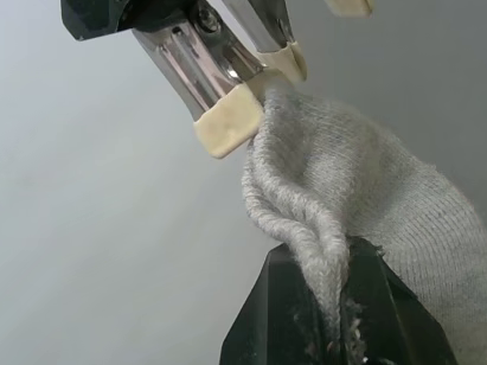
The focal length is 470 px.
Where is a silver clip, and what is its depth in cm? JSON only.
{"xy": [198, 55], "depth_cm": 10.9}
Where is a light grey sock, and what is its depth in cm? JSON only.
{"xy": [327, 177], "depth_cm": 10.6}
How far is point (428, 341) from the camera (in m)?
0.07
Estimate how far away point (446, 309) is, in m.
0.10
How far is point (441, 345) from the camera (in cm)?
6.8
